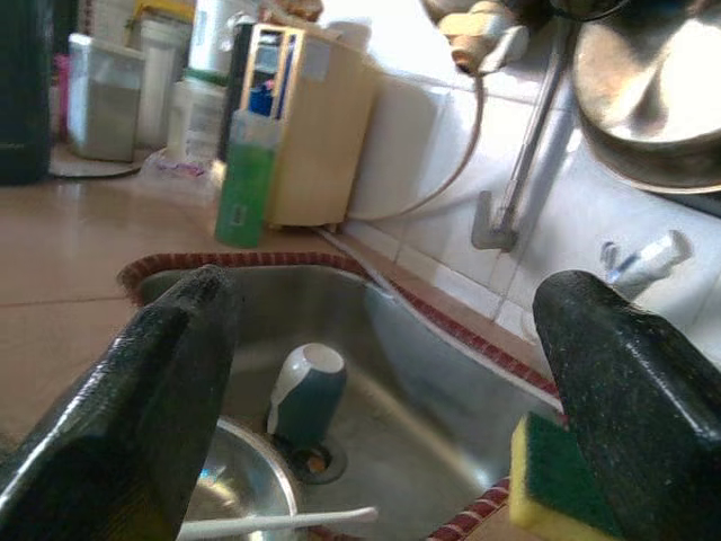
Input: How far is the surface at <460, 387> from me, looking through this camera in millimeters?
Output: I'd say 524 millimeters.
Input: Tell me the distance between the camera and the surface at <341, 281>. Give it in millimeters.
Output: Looks like 652 millimeters.
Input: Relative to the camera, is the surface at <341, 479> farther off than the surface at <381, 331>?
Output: no
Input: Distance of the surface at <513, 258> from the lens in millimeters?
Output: I'd say 577 millimeters.
